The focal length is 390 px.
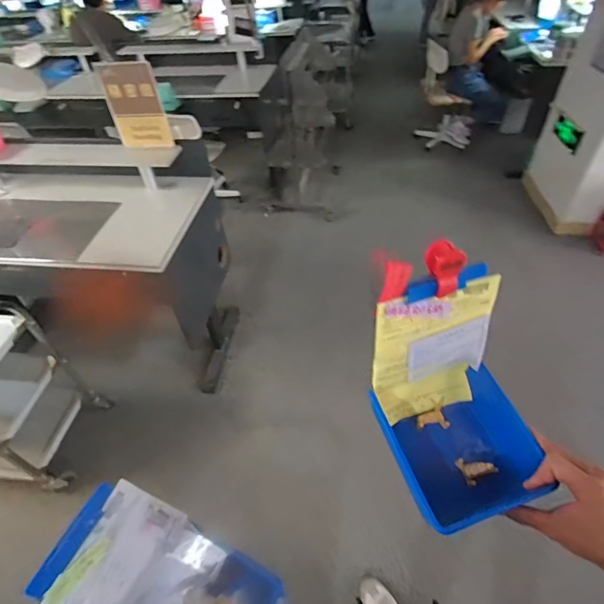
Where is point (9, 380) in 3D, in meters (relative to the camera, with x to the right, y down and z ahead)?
(-1.023, 0.273, 1.360)

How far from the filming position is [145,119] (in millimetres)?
1492

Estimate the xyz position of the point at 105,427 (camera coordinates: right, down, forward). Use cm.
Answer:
(-86.0, 54.8, 170.6)

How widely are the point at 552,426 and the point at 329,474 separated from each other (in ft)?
3.30

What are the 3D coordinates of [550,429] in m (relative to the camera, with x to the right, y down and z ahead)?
(1.038, 0.531, 1.625)

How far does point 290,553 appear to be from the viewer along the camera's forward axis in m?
1.82

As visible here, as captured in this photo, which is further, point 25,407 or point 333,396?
point 333,396

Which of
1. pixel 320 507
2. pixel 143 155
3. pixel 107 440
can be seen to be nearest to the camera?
pixel 143 155

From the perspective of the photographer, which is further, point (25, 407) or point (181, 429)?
point (181, 429)

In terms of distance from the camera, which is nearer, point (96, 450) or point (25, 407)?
point (25, 407)

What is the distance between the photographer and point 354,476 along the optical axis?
74.50 inches

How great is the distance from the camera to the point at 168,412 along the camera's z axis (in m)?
1.92

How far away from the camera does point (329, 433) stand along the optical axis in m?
1.93

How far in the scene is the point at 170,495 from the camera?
1789mm

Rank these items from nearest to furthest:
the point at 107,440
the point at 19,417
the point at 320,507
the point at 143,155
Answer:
1. the point at 19,417
2. the point at 143,155
3. the point at 107,440
4. the point at 320,507

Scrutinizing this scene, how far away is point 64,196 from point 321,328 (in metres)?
1.30

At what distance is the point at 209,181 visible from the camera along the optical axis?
167.0cm

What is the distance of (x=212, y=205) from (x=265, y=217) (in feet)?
3.77

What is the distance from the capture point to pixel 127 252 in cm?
158.8

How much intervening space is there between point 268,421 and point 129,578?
1476 millimetres

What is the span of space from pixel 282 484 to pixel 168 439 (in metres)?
0.60

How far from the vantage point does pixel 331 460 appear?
1.91m

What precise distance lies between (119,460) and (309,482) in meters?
0.87
